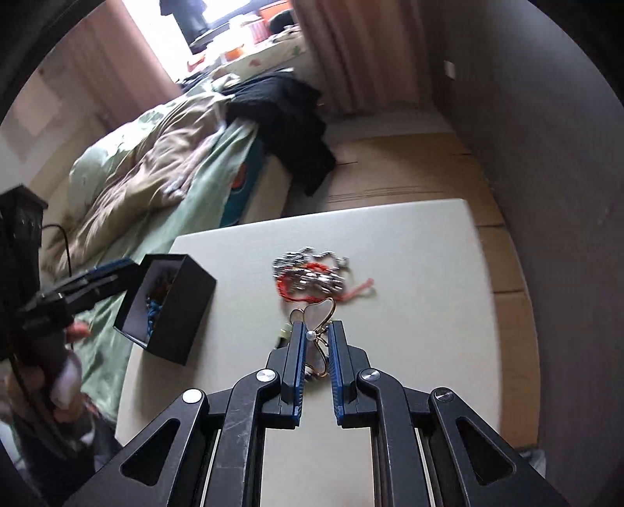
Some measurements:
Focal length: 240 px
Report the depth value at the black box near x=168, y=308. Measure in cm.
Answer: Looks like 21.2 centimeters.
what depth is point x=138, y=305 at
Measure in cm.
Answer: Approximately 25.9 centimeters.
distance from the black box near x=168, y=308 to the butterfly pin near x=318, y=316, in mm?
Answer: It comes to 165 millimeters.
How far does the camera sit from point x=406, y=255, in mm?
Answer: Its depth is about 216 millimeters.
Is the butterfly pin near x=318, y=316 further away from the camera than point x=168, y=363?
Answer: Nope
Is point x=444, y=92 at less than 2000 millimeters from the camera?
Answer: Yep
